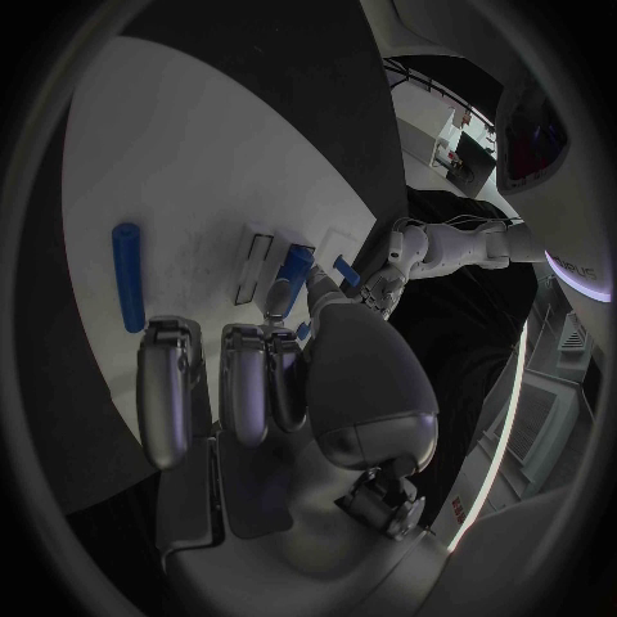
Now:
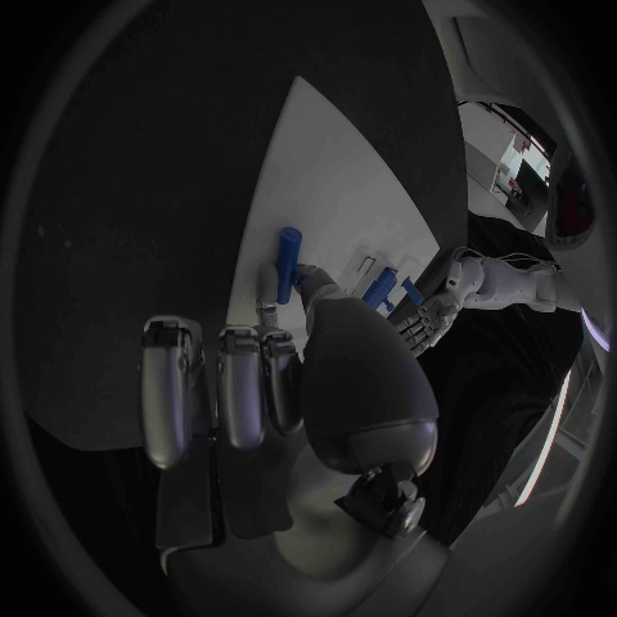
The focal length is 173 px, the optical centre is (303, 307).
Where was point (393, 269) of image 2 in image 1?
[310, 246]
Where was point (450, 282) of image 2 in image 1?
[392, 254]
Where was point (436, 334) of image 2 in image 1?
[383, 314]
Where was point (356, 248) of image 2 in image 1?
[244, 226]
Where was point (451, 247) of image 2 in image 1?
[391, 219]
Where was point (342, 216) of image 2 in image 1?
[202, 182]
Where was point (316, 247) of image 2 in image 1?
[174, 234]
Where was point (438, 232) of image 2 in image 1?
[374, 203]
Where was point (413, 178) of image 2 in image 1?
[318, 122]
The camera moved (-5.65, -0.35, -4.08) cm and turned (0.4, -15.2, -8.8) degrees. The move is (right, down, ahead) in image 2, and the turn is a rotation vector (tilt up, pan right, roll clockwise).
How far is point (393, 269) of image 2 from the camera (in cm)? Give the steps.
Match in image 1: (310, 246)
Lens distortion: too large to triangulate
Depth ≈ 19.4 cm
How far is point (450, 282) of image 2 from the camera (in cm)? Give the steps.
Match in image 1: (392, 254)
Lens distortion: too large to triangulate
Depth ≈ 34.5 cm
